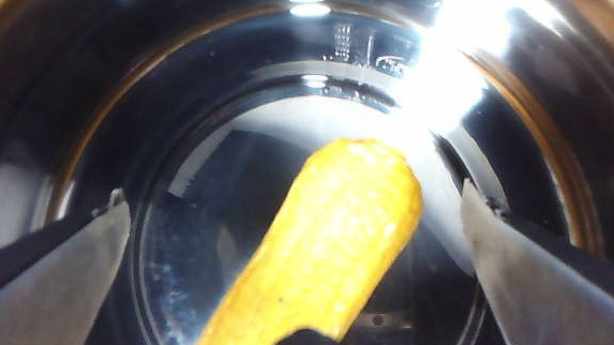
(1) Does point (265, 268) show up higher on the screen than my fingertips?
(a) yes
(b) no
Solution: (b)
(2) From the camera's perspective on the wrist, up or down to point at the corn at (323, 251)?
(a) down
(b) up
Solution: (a)
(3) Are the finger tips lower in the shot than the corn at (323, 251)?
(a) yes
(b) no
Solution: (b)
